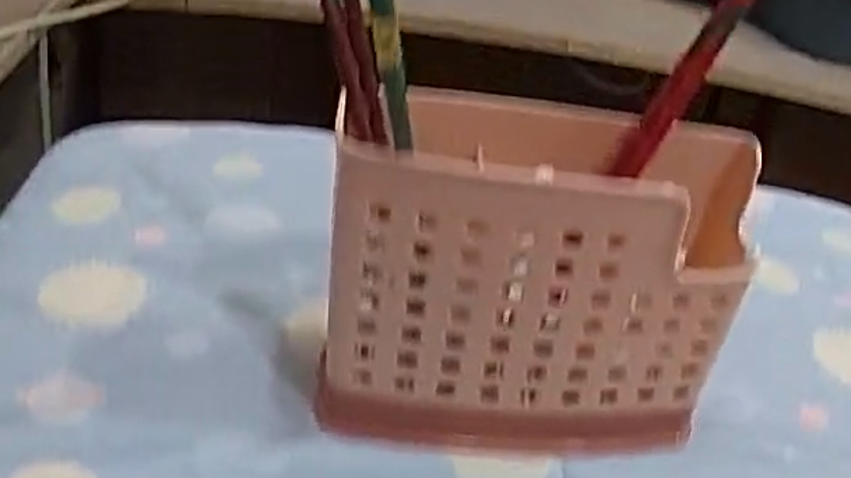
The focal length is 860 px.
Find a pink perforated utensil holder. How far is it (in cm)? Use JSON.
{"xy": [521, 299], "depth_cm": 35.3}
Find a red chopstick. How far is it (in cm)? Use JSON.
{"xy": [677, 91], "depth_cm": 35.5}
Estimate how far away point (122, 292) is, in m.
0.436
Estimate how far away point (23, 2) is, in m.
0.565
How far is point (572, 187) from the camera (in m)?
0.320
